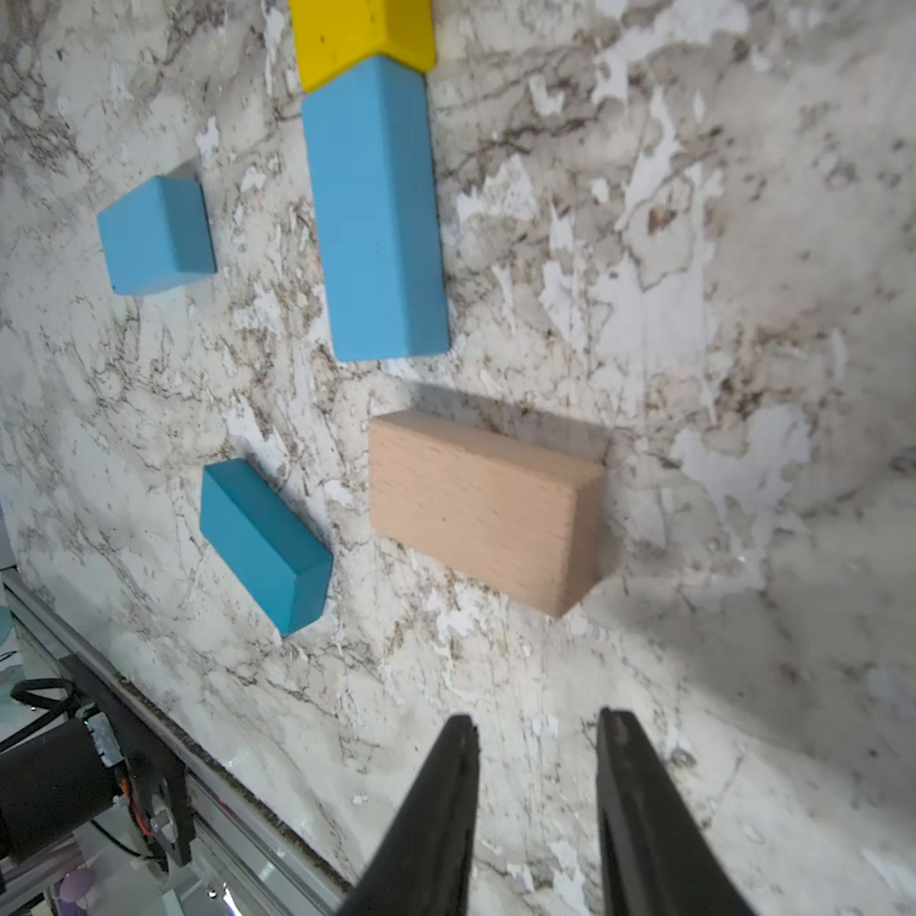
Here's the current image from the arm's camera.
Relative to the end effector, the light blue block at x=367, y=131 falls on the left.
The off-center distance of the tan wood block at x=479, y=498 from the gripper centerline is 1 centimeter left.
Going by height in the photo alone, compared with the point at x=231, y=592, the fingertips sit lower.
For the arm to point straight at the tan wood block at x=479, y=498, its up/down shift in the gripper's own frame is 3 centimeters up.
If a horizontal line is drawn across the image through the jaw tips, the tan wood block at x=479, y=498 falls above it.
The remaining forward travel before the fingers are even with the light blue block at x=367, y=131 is 7 centimeters.
